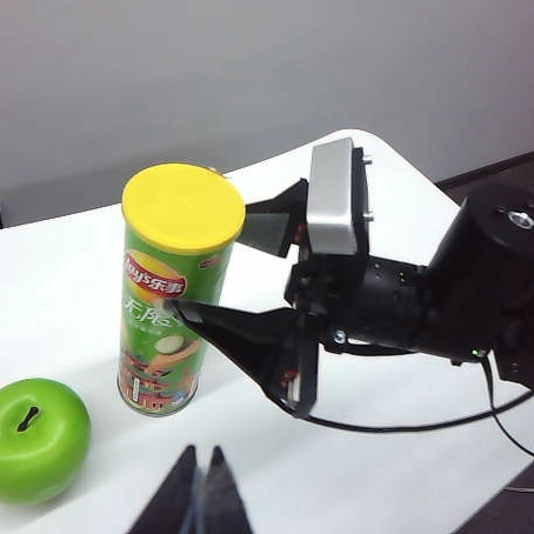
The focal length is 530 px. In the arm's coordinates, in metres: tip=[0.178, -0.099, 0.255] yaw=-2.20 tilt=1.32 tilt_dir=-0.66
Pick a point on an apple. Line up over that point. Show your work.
Apple: pixel (25, 442)
Where the gripper would land: below the picture
Gap right in the picture ≈ -0.104 m
Gap up in the picture ≈ 0.119 m
Picture right, in the arm's axes = (cos(yaw), sin(yaw)) = (cos(-2.20), sin(-2.20)) = (-0.589, -0.808)
Picture up, in the arm's axes = (-sin(yaw), cos(yaw)) = (0.808, -0.589)
Move = gap right * picture right + gap up * picture up = -0.104 * (-0.589, -0.808) + 0.119 * (0.808, -0.589) = (0.157, 0.014) m
New position = tip + move = (0.178, -0.099) + (0.157, 0.014) = (0.335, -0.085) m
Length of the move = sqrt(0.157^2 + 0.014^2) = 0.158 m
Lined up before moving (within 0.02 m)? 0.158 >= 0.02, so no
